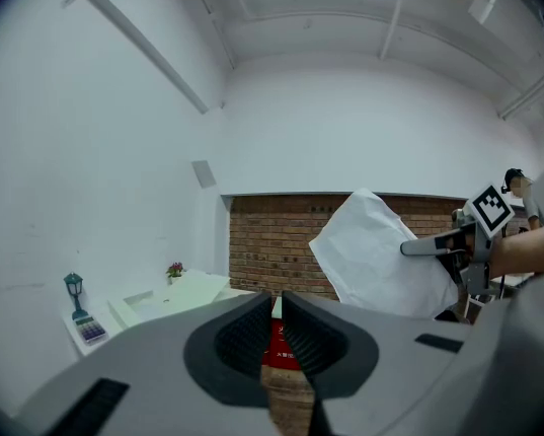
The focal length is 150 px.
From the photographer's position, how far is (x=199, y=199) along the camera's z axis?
1.224 meters

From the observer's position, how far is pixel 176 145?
945 millimetres

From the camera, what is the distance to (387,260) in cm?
22.0

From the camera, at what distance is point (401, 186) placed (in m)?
0.963

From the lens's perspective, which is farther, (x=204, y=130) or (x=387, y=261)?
(x=204, y=130)

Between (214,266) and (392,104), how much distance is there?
2207mm

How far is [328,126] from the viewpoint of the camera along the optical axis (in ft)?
3.693

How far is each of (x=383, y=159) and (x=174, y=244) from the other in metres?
1.690

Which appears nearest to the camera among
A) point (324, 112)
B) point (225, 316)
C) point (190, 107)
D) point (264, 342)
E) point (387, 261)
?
point (225, 316)

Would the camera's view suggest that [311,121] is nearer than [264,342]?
No

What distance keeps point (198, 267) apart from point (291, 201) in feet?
3.173

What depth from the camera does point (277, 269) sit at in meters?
1.258

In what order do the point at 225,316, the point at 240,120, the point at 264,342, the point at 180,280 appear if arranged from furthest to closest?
the point at 240,120 > the point at 180,280 > the point at 264,342 > the point at 225,316

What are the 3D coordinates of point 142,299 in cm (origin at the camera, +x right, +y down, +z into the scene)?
(-64.5, 40.5, 57.2)

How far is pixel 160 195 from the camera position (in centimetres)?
84.0

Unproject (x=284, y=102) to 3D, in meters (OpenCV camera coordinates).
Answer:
(0.111, -1.083, 1.234)

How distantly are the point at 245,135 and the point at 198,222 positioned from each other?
0.871m

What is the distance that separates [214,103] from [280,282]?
1.771 m

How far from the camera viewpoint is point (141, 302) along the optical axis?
557mm

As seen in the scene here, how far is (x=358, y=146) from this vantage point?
1062mm

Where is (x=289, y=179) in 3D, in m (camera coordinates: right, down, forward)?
(0.132, -0.293, 1.149)

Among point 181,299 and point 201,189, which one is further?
point 201,189

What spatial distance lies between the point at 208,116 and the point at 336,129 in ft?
3.737
